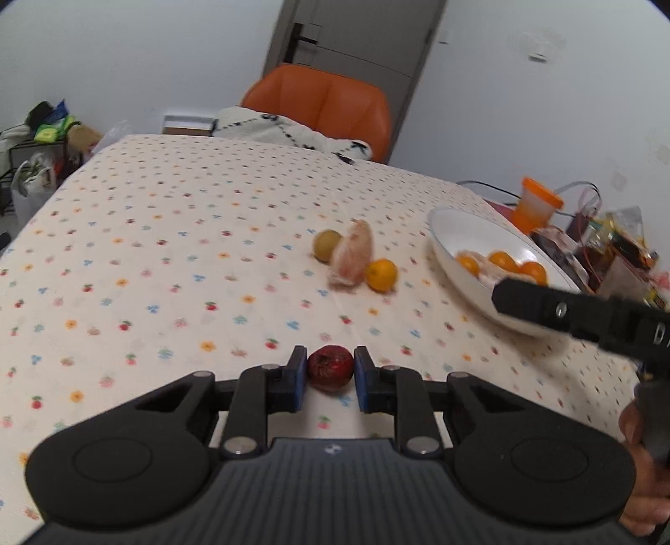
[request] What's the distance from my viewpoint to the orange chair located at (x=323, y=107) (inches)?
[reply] The depth is 34.8 in.
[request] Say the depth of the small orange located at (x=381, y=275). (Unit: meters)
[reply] Estimated at 0.231 m.
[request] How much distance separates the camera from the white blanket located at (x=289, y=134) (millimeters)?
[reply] Roughly 794 mm.
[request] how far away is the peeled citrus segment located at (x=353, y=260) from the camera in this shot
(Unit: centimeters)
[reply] It's about 22.2 cm away.
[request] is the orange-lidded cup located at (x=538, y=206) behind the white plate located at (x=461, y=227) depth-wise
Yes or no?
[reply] Yes.
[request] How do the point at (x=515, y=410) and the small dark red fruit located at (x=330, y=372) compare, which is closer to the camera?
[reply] The point at (x=515, y=410) is closer to the camera.
